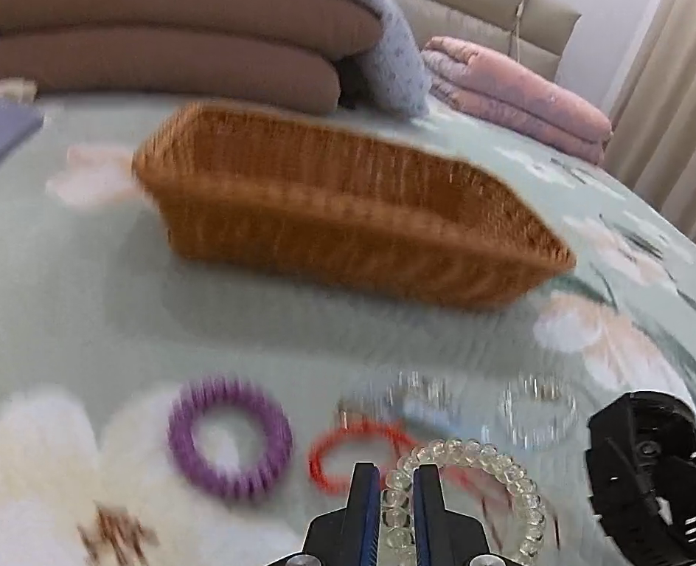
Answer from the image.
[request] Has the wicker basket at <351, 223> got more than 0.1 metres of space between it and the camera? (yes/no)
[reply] Yes
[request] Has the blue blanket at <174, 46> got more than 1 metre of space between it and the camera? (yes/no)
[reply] No
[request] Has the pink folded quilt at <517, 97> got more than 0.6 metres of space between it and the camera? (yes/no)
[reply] Yes
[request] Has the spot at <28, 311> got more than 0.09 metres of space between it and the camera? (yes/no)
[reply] Yes
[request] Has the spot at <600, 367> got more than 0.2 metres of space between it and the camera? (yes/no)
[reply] Yes
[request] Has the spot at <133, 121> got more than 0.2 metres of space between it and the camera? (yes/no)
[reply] Yes
